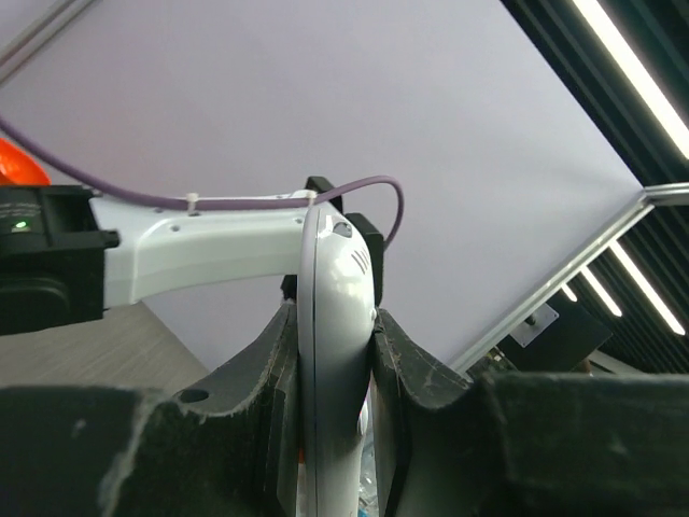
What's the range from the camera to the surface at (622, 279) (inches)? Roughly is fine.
~148 inches
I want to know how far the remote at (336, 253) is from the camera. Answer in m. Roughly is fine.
~0.10 meters
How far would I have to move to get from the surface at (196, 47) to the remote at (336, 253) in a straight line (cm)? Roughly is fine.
~83 centimeters
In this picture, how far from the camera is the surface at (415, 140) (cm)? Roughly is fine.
~83 centimeters
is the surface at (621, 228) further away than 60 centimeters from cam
yes
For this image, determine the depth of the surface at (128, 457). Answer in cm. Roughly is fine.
~3 centimeters
